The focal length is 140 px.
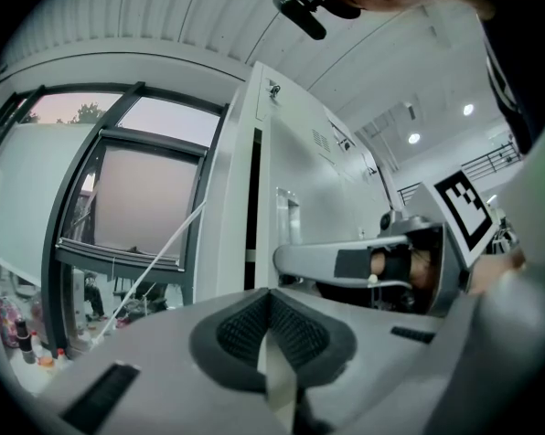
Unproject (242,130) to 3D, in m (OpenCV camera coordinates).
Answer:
(-0.050, -0.148, 0.209)

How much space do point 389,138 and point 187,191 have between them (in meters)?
6.31

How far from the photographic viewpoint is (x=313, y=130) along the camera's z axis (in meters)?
0.36

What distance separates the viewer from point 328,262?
8.6 centimetres

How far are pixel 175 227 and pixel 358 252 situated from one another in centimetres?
95.9

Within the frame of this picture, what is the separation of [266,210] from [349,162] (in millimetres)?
469

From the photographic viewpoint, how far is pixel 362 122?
1.28 meters

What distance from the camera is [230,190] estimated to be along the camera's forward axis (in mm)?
167

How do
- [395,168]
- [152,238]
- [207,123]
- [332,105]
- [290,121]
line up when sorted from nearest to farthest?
[290,121]
[152,238]
[207,123]
[332,105]
[395,168]

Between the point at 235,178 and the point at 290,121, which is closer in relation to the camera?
the point at 235,178

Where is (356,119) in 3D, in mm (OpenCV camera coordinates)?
(967, -1145, 1269)

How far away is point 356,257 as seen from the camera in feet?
0.25

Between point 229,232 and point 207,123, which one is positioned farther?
point 207,123

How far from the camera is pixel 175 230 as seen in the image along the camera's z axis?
0.76m

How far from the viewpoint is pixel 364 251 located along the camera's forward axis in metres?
0.07

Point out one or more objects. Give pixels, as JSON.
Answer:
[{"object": "door", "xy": [317, 169]}]

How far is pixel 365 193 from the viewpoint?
451 millimetres

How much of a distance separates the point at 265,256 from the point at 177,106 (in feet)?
5.42
